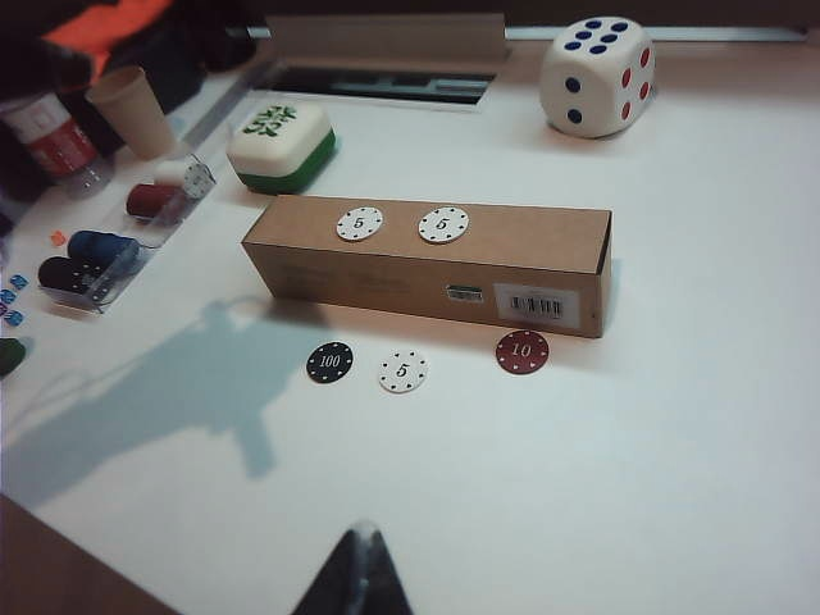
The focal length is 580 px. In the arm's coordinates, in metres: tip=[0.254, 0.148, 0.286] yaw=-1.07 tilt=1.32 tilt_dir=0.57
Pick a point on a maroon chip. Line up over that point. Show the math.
Maroon chip: pixel (522, 352)
Going straight down, the gripper lands: below the picture
Error right in the picture: about 0.022 m
Error up in the picture: about 0.233 m
Picture right, in the arm's axes = (cos(yaw), sin(yaw)) = (cos(-1.07), sin(-1.07)) = (0.480, -0.877)
Picture up, in the arm's axes = (-sin(yaw), cos(yaw)) = (0.877, 0.480)
Move = error right * picture right + error up * picture up = 0.022 * (0.480, -0.877) + 0.233 * (0.877, 0.480) = (0.215, 0.093) m
Target = tip + move = (0.254, 0.148) + (0.215, 0.093) = (0.469, 0.241) m
Distance to move = sqrt(0.215^2 + 0.093^2) = 0.234 m
Lined up to begin with (within 0.02 m)? 0.234 >= 0.02, so no
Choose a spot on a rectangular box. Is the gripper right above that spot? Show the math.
Rectangular box: pixel (429, 262)
Going straight down, the gripper lands: below the picture
Error right in the picture: about -0.034 m
Error up in the picture: about 0.277 m
Picture right, in the arm's axes = (cos(yaw), sin(yaw)) = (cos(-1.07), sin(-1.07)) = (0.480, -0.877)
Picture up, in the arm's axes = (-sin(yaw), cos(yaw)) = (0.877, 0.480)
Move = error right * picture right + error up * picture up = -0.034 * (0.480, -0.877) + 0.277 * (0.877, 0.480) = (0.227, 0.163) m
Target = tip + move = (0.254, 0.148) + (0.227, 0.163) = (0.481, 0.311) m
Distance to move = sqrt(0.227^2 + 0.163^2) = 0.279 m
Lined up (within 0.02 m)? 0.279 >= 0.02, so no
